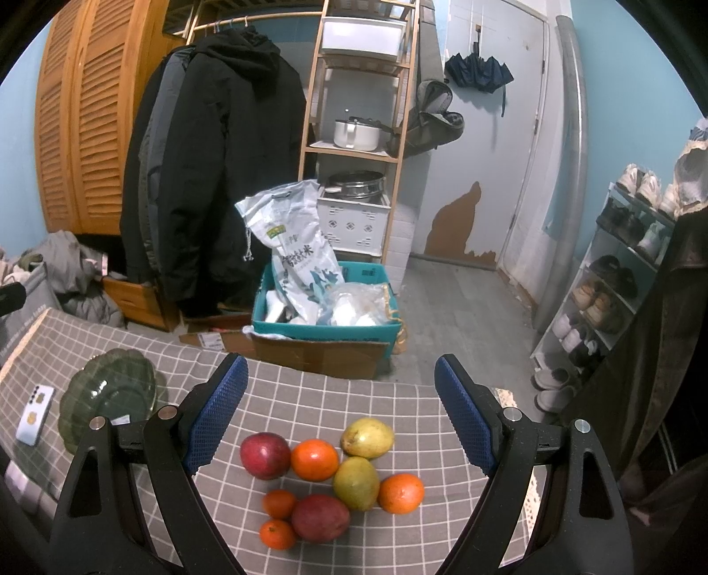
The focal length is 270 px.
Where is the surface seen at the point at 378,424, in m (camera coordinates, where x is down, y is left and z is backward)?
(0.194, -0.050, -0.346)

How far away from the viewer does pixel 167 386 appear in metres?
0.390

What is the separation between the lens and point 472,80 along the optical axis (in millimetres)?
1023

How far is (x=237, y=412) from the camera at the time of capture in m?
0.387

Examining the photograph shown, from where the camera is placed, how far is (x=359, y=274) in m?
0.842

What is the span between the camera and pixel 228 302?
996 mm

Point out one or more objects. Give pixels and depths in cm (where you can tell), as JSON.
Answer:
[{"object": "red apple", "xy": [265, 455], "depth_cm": 28.5}, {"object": "shoe rack", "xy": [620, 283]}, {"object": "teal crate", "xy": [327, 325], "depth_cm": 64.9}, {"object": "white phone", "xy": [34, 415]}, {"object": "dark red fruit", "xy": [319, 518], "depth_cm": 22.6}]

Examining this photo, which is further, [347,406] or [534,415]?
[534,415]

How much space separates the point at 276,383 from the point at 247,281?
0.393m

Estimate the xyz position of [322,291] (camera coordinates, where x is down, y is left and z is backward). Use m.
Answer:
(0.013, 0.051, -0.683)

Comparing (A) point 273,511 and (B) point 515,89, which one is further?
(B) point 515,89

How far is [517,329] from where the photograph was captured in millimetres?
1247

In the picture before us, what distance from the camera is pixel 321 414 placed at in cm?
41.4

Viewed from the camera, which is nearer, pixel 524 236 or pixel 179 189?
pixel 179 189

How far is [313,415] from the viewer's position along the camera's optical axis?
1.347 feet

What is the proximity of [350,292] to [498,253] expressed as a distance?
5.092 feet

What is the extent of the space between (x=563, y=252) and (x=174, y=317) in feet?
6.104

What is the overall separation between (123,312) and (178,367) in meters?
0.794
